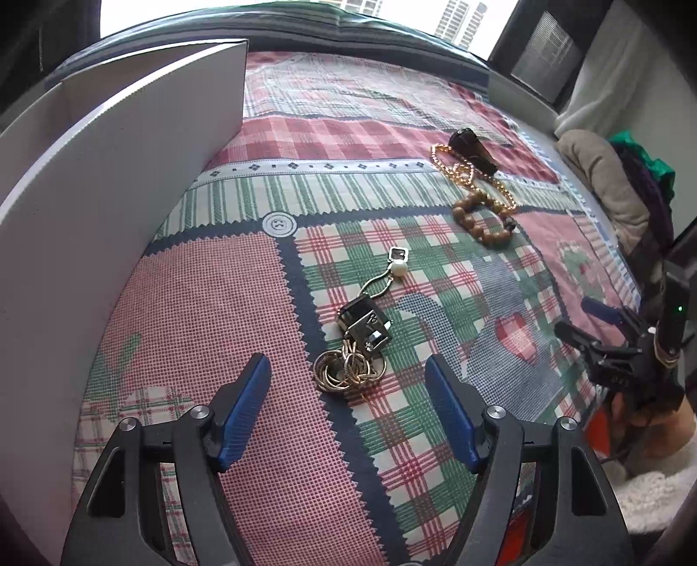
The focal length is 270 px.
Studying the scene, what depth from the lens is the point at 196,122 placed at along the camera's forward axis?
0.147m

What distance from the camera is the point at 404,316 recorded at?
0.164 metres

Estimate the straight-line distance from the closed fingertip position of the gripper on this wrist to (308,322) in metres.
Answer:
0.031

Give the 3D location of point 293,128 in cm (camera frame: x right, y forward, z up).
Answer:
(-5.5, 24.0, 16.6)

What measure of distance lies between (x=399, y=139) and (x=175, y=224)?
25.2 centimetres

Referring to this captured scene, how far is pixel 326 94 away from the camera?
1.021 ft

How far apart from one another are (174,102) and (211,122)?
0.197 feet

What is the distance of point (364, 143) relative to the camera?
0.255m

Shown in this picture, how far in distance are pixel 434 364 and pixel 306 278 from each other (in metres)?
0.090

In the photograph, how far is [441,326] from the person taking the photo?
16.6 cm

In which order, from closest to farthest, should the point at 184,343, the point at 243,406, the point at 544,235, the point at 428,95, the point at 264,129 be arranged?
the point at 243,406, the point at 184,343, the point at 264,129, the point at 544,235, the point at 428,95

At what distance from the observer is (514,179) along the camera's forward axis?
32.5 centimetres

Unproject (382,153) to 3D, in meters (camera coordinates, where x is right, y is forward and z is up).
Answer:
(0.037, 0.251, 0.140)

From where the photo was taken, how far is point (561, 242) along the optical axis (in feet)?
0.875

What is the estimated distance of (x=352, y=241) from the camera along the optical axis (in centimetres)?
18.3

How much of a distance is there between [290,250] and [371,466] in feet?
0.440

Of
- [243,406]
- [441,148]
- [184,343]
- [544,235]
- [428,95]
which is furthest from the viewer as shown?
[428,95]

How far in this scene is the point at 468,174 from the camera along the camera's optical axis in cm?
27.3

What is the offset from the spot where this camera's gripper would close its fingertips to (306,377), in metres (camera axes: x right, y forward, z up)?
(-0.020, 0.002, -0.011)

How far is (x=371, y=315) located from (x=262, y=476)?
0.102 meters

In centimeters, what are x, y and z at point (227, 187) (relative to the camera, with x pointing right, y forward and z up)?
(-9.0, 17.9, 7.6)

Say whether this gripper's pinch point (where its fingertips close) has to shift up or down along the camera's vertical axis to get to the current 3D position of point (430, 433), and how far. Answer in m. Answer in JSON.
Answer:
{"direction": "down", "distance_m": 0.044}

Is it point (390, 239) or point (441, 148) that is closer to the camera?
point (390, 239)

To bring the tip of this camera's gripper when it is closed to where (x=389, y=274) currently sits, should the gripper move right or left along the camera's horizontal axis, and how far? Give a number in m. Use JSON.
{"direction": "right", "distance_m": 0.029}

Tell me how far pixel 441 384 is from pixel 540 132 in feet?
3.893

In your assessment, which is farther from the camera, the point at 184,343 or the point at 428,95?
the point at 428,95

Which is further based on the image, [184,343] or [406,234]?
[406,234]
